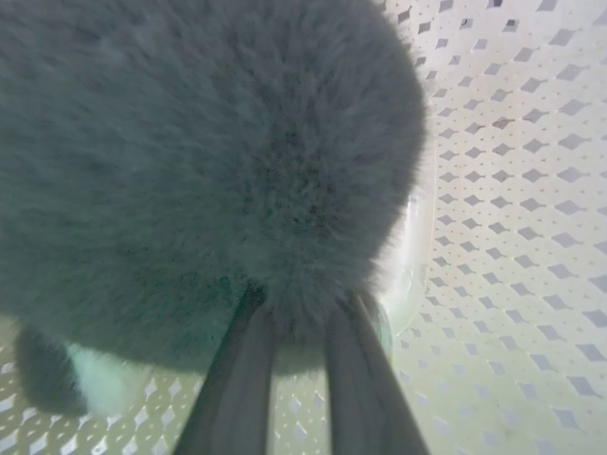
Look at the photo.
[request] What's the distance from my viewpoint to the spot at pixel (x=534, y=287)?
[reply] 13.5 cm
[request] For this image, determine the depth of the spot at pixel (x=554, y=319).
[reply] 12.5 cm
[request] Can you tell me which is farther away, the spot at pixel (x=450, y=315) or the spot at pixel (x=577, y=338)?
[reply] the spot at pixel (x=450, y=315)
[request] What's the length of the vector from the spot at pixel (x=577, y=338) to the spot at pixel (x=470, y=69)?
[reply] 13.2 cm
[request] How far back from the lens is the spot at pixel (x=470, y=69)?
[reply] 15.4 cm
